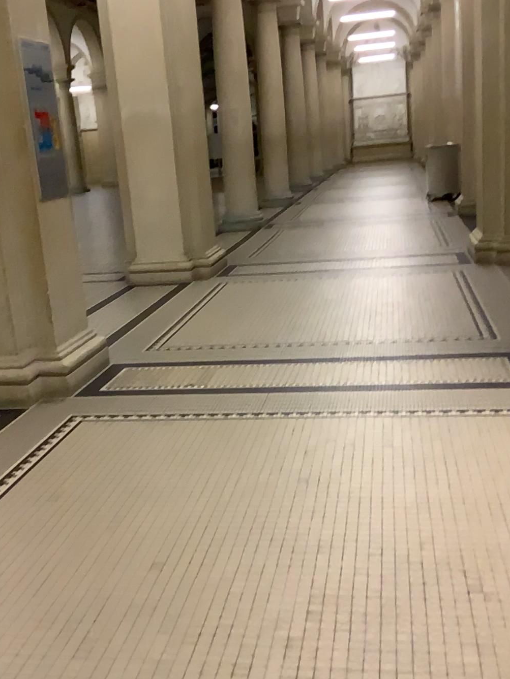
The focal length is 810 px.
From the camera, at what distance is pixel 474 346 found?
16.2ft

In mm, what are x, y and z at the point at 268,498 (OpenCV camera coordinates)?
(55, 638, 3250)

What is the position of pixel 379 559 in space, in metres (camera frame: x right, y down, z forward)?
(0.41, 0.73, 2.72)

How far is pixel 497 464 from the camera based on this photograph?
3.37 meters

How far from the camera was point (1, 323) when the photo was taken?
4.82 m

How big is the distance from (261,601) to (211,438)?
152 centimetres

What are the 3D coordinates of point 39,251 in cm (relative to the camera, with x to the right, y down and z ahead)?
(-128, -53, 478)

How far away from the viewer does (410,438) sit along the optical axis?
3.76m

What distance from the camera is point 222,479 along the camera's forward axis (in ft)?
11.4

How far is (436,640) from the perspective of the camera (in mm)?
2286

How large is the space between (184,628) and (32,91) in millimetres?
3342

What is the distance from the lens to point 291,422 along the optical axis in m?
4.13

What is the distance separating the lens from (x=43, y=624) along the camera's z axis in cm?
248

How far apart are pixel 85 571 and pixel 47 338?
2.38 meters

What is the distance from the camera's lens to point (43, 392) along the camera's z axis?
15.8 feet

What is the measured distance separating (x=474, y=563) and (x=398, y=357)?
2.33 metres
